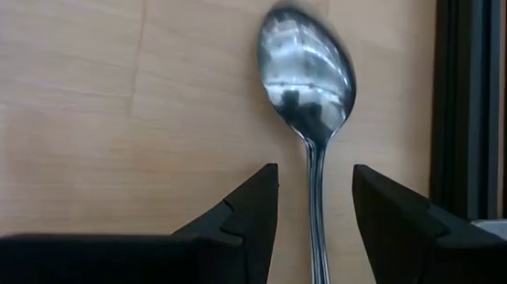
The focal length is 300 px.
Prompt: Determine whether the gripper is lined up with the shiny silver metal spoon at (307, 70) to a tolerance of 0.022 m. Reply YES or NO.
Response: NO.

